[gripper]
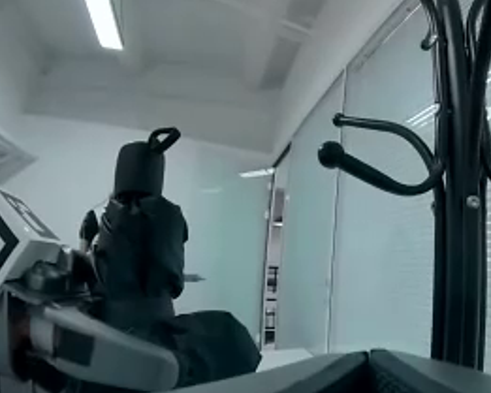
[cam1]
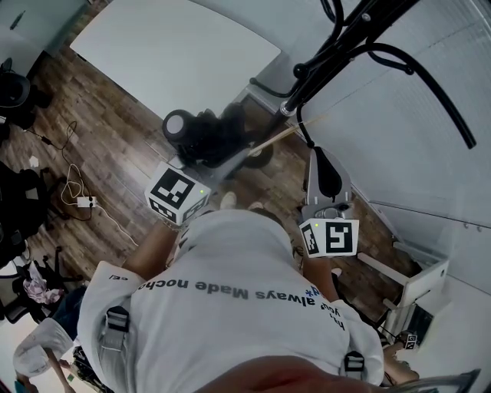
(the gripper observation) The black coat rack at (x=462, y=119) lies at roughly 0.24 m from the camera.
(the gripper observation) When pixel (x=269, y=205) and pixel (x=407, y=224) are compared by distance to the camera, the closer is pixel (x=407, y=224).
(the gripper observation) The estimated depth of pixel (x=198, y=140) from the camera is 4.07 m.
